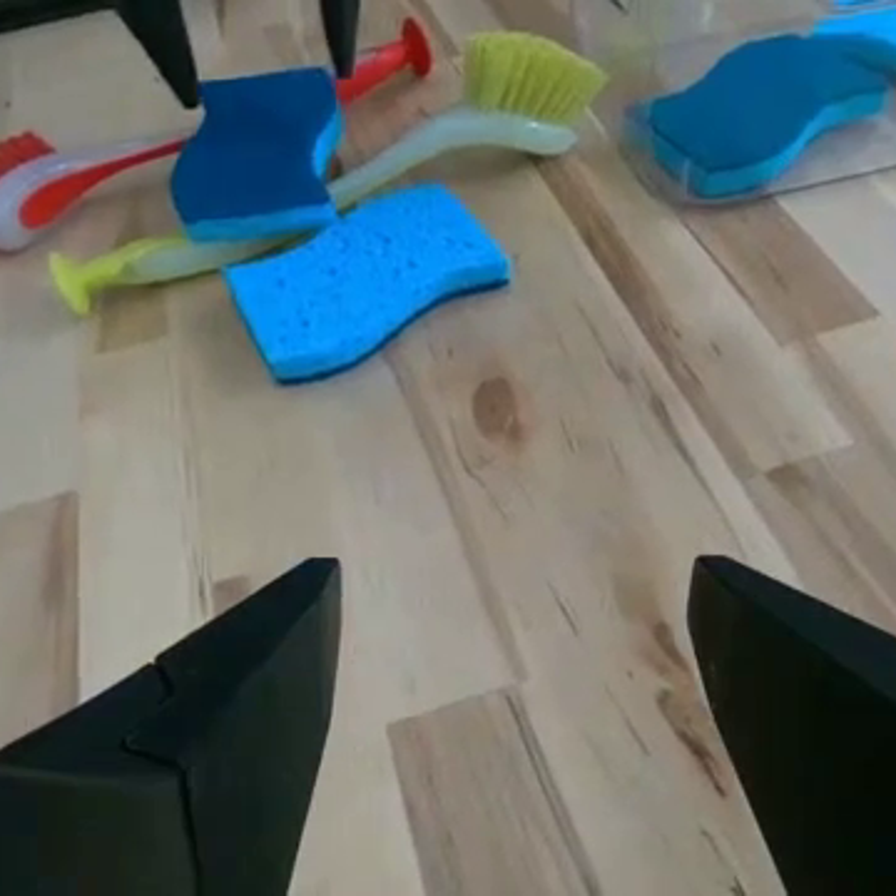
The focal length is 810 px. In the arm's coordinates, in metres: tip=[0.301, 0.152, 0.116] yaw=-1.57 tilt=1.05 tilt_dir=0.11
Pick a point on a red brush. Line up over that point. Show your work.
Red brush: pixel (65, 175)
Where the gripper would land: (577, 831)
Offset right in the picture ~ -0.214 m
Offset up in the picture ~ 0.287 m
Picture right, in the arm's axes = (cos(yaw), sin(yaw)) = (cos(-1.57), sin(-1.57)) = (0.001, -1.000)
Picture up, in the arm's axes = (-sin(yaw), cos(yaw)) = (1.000, 0.001)
Move = offset right * picture right + offset up * picture up = -0.214 * (0.001, -1.000) + 0.287 * (1.000, 0.001) = (0.287, 0.214) m
Goal = tip + move = (0.301, 0.152) + (0.287, 0.214) = (0.588, 0.366) m
Length of the move = sqrt(0.287**2 + 0.214**2) = 0.358 m
Lined up before moving (within 0.02 m)? 0.358 >= 0.02, so no
